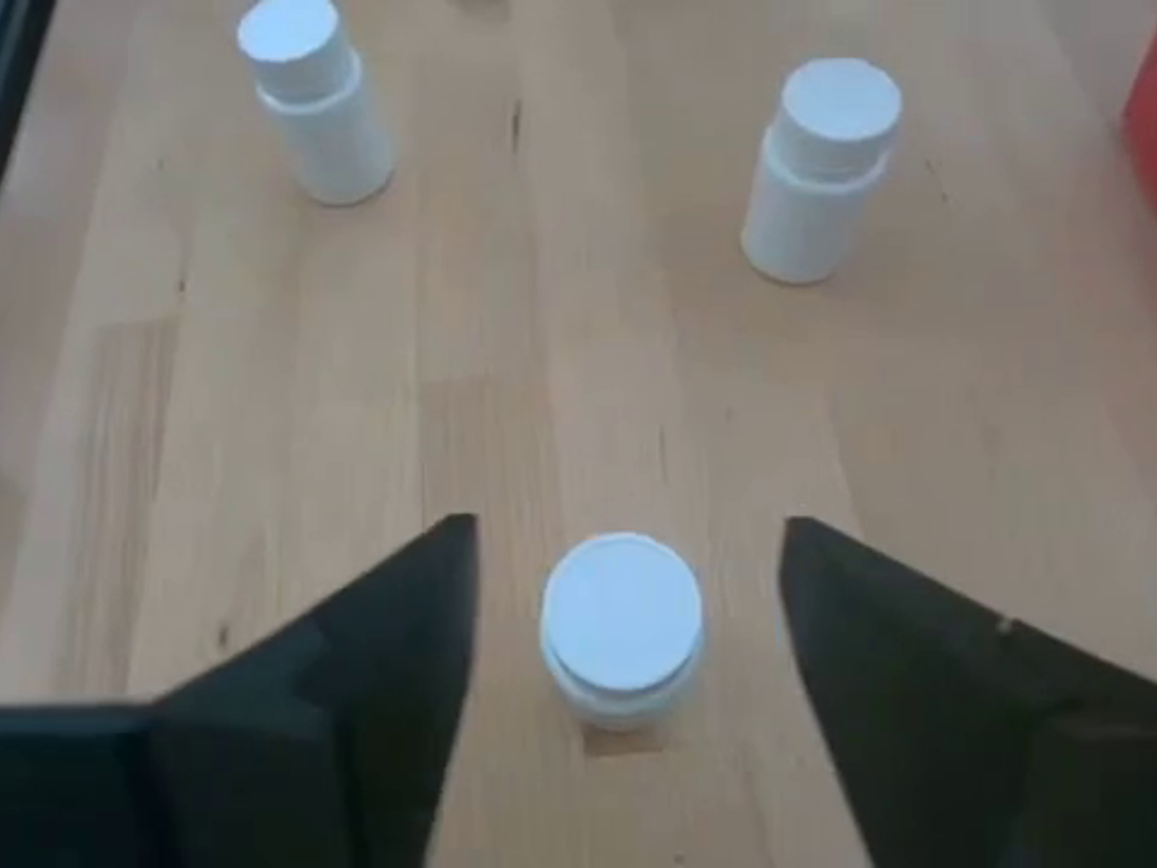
open gripper how much for the bottle at <825, 155>?
3.7 centimetres

Give me the depth of the bottle at <825, 155>.
23.5 centimetres

how long is the thing, the bottle at <825, 155>
7.4 centimetres

Not the pixel distance, the real one: how far is the white cap at <295, 39> from the bottle at <825, 155>?
18.3 centimetres

